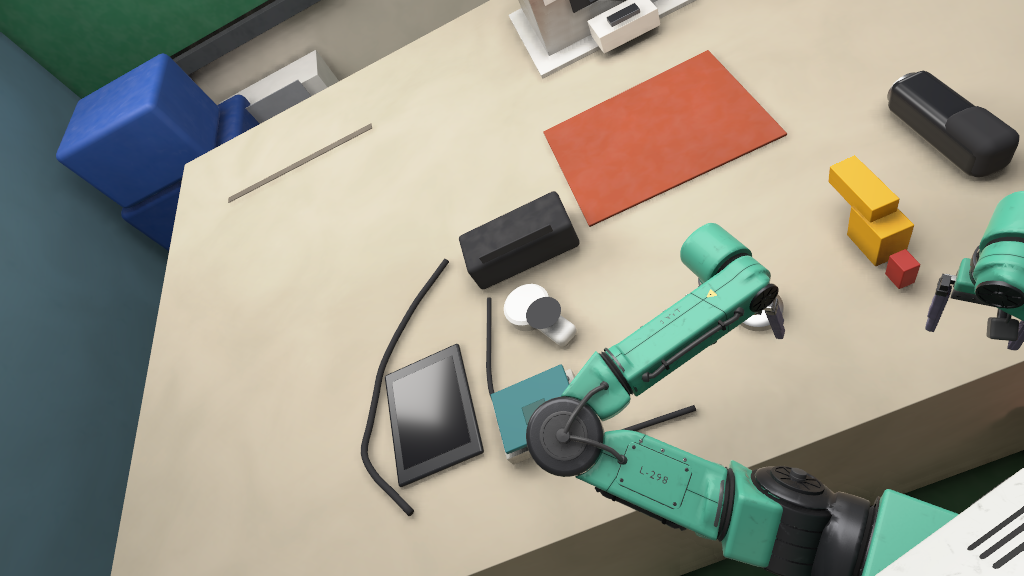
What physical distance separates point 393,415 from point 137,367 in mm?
1797

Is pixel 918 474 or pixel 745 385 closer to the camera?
pixel 745 385

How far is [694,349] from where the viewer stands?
68.3 cm

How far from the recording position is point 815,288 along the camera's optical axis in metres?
1.11

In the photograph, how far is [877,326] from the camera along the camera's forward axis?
40.68 inches

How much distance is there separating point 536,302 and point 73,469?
74.12 inches

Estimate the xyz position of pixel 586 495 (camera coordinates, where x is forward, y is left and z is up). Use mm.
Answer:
(1061, -138, -384)

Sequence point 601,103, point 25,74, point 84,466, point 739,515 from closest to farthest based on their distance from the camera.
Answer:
point 739,515 → point 601,103 → point 84,466 → point 25,74

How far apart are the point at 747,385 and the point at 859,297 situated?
10.59 inches

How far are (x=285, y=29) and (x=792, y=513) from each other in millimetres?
3115

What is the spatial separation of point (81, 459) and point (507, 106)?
1.97 m

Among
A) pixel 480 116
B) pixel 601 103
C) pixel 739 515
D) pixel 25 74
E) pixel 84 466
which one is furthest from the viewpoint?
pixel 25 74

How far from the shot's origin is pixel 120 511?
2127 mm

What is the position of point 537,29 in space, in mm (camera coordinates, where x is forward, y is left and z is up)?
(1793, -80, 808)

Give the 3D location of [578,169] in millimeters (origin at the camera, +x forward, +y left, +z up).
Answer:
(1509, -175, 312)

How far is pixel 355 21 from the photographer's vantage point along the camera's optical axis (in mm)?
2943

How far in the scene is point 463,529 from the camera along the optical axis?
1.11 metres

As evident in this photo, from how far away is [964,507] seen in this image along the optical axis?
4.754 feet

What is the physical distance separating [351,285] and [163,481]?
68.2cm

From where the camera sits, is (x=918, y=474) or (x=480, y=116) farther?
(x=480, y=116)

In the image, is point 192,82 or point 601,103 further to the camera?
point 192,82

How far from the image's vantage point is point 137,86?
2.42m

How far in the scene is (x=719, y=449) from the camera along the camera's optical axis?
1020 mm
